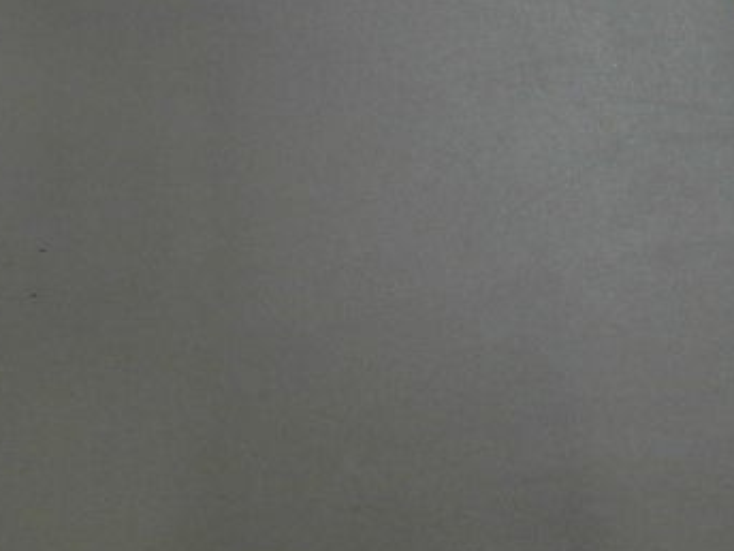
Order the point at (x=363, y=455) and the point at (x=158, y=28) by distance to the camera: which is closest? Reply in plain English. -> Between the point at (x=363, y=455) and the point at (x=158, y=28), the one closer to the camera is the point at (x=363, y=455).
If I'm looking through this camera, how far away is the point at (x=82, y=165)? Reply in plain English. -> Relative to the camera, the point at (x=82, y=165) sits at a depth of 44.6cm.
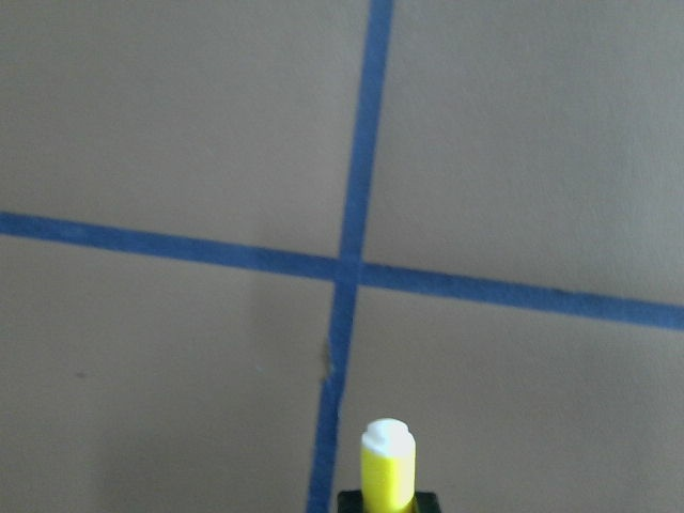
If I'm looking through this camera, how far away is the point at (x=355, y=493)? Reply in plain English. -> Relative to the camera, the point at (x=355, y=493) sits at a depth of 14.0cm.
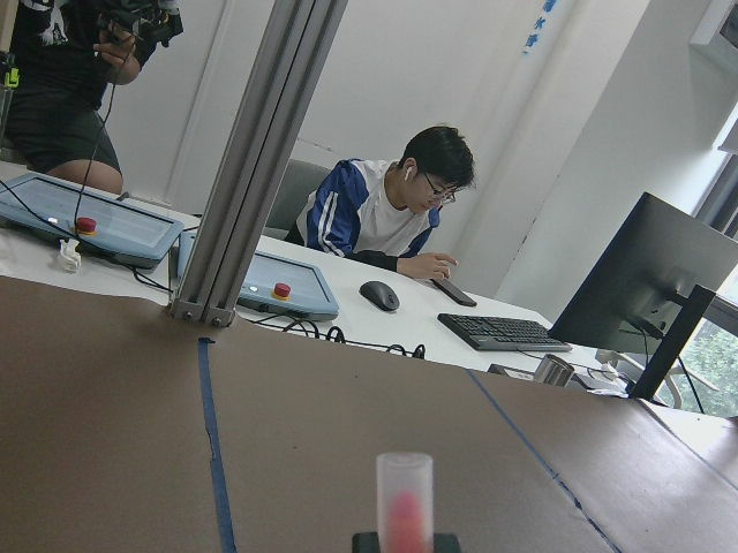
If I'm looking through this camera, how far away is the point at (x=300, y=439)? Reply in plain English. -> Relative to the camera, the point at (x=300, y=439) sits at a depth of 49.6cm.
